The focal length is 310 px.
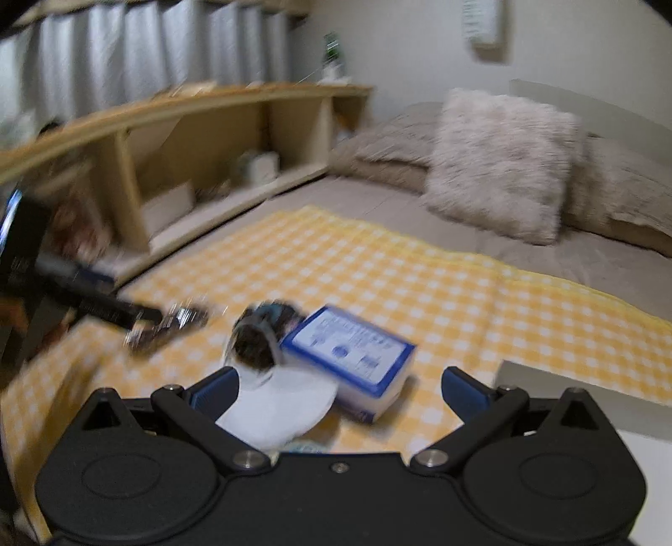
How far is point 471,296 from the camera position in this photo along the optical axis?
1.504ft

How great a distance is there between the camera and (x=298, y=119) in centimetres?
94.9

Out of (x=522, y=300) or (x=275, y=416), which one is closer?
(x=275, y=416)

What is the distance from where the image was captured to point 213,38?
0.73m

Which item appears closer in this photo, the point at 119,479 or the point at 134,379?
the point at 119,479

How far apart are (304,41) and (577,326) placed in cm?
145.3

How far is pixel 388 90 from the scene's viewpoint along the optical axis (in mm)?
1069

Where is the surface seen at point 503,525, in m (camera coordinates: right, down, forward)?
(0.026, 0.037, 0.034)

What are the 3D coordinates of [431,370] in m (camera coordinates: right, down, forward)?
(0.103, 0.092, 0.348)

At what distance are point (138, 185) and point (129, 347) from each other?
517mm

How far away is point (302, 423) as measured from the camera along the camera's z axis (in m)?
0.25

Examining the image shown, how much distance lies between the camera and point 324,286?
48.7 centimetres

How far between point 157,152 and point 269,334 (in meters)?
0.61

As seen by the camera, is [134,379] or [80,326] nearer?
[134,379]

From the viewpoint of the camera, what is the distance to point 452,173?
2.267 feet

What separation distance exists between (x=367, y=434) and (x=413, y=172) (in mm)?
751

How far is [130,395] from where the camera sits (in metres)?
0.28
